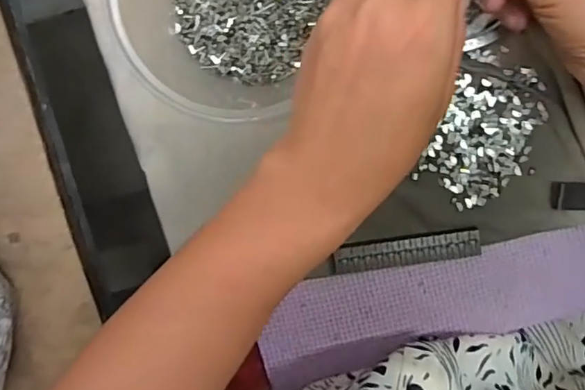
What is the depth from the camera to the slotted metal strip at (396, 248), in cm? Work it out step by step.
Edge pixels: (330, 261), (480, 241)
True span across the line of sight ≈ 10.3 cm
Apparent span = √((480 − 330)² + (261 − 241)²) = 151 px
Focal length ≈ 510 px
Distance from the camera = focal length × true span / apparent span = 510 × 10.3 / 151 = 34.8 cm
